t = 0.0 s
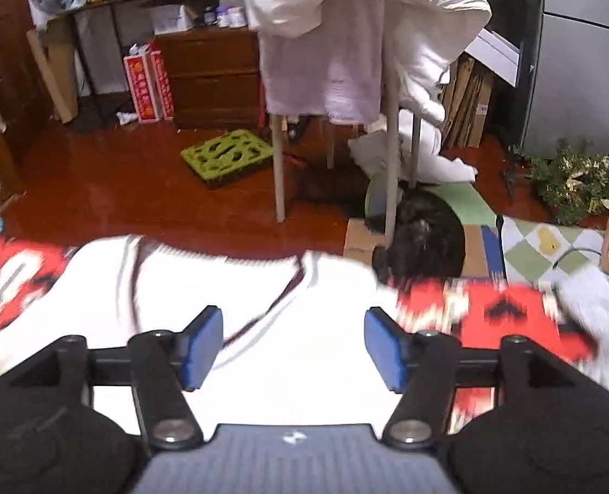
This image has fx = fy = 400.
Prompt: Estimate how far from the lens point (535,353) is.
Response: It's roughly 7.8 centimetres from the lens.

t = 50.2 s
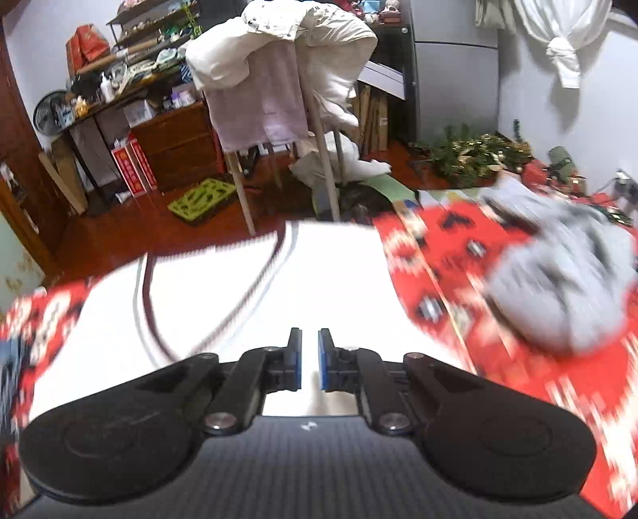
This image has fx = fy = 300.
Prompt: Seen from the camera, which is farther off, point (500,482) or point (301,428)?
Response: I'd go with point (301,428).

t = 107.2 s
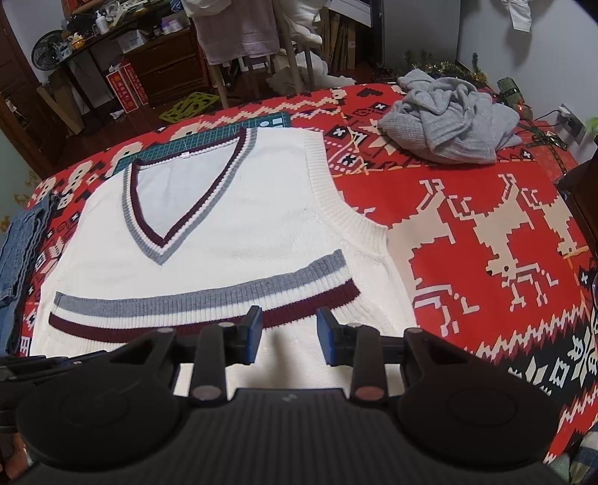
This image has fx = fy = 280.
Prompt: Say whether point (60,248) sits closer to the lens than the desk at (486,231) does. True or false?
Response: false

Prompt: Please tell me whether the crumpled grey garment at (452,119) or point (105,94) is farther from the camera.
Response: Point (105,94) is further.

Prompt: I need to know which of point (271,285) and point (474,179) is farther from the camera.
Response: Point (474,179) is more distant.

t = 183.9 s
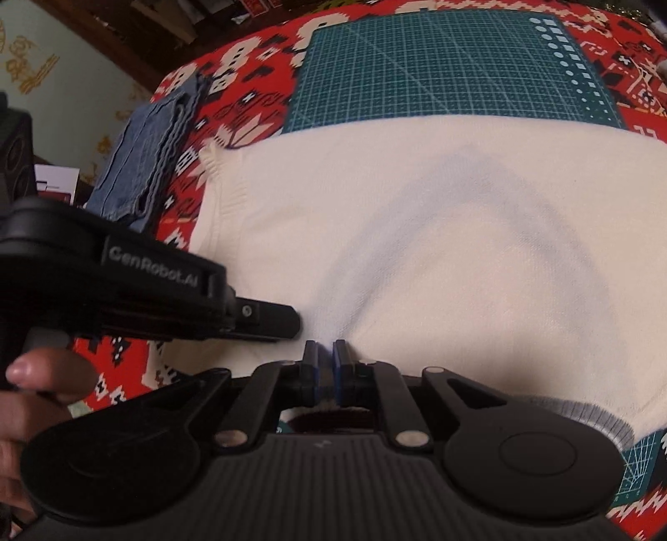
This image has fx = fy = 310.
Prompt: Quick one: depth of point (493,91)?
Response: 20.4 centimetres or so.

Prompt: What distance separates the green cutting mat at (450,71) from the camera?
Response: Roughly 22.5 centimetres.

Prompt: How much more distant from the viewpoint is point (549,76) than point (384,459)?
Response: Point (549,76) is farther by 13.5 centimetres.

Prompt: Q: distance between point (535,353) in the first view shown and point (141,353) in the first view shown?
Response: 8.9 centimetres or so.

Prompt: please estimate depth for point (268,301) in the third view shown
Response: Its depth is about 22.1 centimetres.

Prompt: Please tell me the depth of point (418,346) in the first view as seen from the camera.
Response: Approximately 9.1 centimetres.

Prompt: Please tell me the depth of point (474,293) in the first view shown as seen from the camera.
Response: Close to 37.6 centimetres.

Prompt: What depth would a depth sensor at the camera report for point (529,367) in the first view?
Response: Depth: 7.6 centimetres.

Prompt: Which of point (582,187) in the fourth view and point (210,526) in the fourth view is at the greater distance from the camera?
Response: Point (582,187) in the fourth view, it's more distant.

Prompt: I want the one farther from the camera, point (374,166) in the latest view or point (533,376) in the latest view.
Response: Point (374,166) in the latest view, by depth.

